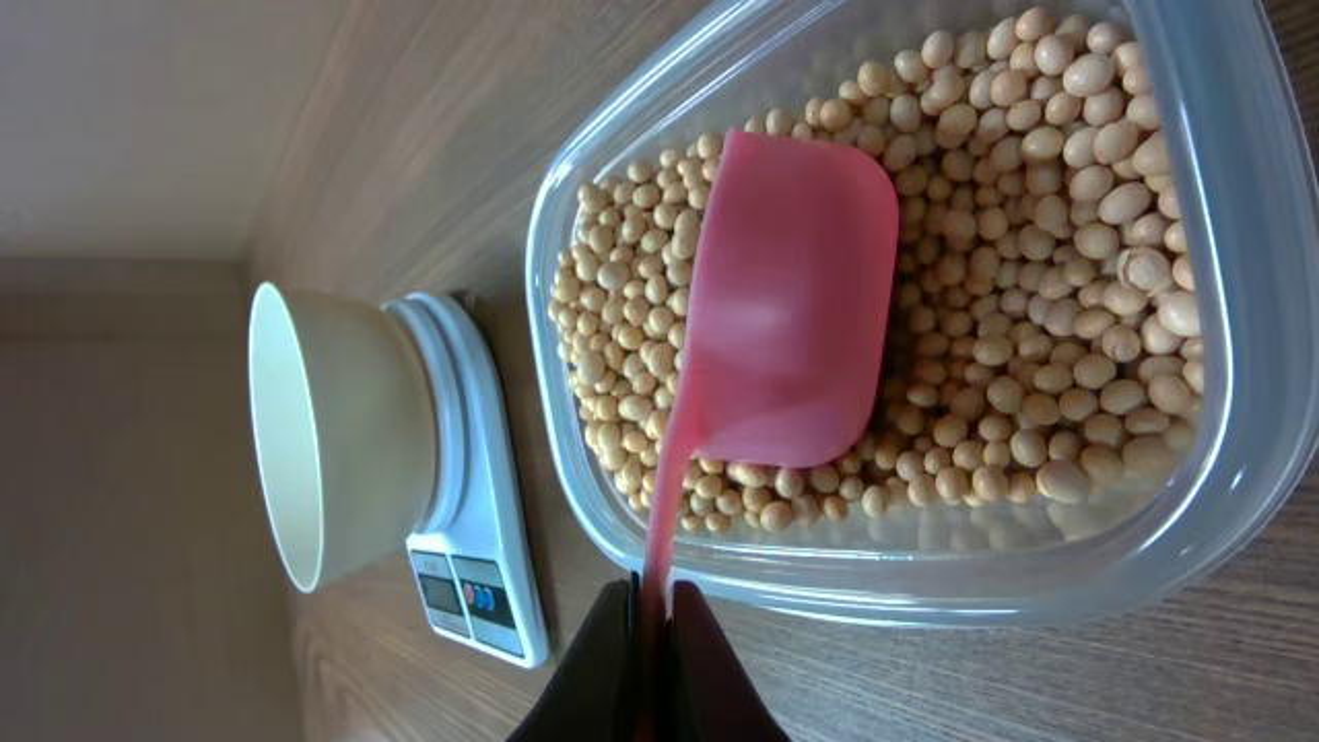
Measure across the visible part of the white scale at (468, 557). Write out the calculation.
Real size ≈ 21.3 cm
Opposite edges: (421, 296), (488, 655)
Apparent size = sqrt((488 - 421)^2 + (655 - 296)^2) = 365 px
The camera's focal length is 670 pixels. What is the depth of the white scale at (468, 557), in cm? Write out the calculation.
Distance = focal length * real size / apparent size = 670 * 21.3 / 365 = 39.1 cm
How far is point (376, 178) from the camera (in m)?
0.510
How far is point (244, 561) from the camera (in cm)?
100.0
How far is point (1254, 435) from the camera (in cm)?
7.6
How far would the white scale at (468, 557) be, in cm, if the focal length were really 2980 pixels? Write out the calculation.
Distance = focal length * real size / apparent size = 2980 * 21.3 / 365 = 173.9 cm
